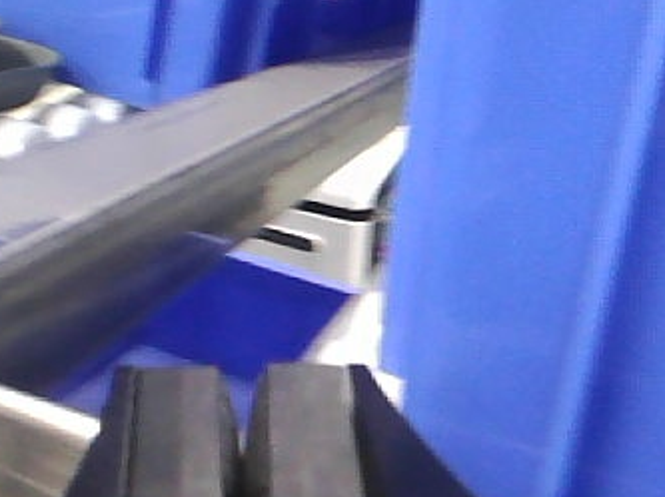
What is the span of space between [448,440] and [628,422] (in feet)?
0.096

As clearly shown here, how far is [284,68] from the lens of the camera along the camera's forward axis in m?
0.421

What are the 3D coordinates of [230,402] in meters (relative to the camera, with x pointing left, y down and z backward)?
(0.011, 0.016, -0.107)

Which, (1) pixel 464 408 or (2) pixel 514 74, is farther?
(1) pixel 464 408

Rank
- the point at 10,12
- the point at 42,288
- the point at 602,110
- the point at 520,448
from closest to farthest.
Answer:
1. the point at 602,110
2. the point at 520,448
3. the point at 42,288
4. the point at 10,12

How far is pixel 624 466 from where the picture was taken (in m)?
0.163

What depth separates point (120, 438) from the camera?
97mm

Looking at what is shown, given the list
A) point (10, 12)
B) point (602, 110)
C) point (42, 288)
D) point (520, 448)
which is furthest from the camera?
point (10, 12)

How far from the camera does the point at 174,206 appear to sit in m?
0.264

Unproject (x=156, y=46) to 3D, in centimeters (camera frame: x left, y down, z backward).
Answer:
(7.5, -8.7, -41.5)

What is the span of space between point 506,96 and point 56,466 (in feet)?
0.277

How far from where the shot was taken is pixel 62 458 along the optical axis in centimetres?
13.9

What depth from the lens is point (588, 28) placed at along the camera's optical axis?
14.0cm

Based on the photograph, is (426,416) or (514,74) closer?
(514,74)

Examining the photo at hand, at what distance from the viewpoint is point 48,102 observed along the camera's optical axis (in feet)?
1.326

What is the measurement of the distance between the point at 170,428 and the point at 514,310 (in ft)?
0.248

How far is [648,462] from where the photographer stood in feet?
0.532

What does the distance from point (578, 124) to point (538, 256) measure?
22mm

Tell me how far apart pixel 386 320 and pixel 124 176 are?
10.2 cm

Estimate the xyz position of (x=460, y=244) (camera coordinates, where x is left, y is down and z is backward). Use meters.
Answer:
(-0.020, -0.001, -0.162)

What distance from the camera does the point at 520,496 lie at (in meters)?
0.171

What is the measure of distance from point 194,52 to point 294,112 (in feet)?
0.290

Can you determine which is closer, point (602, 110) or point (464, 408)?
point (602, 110)
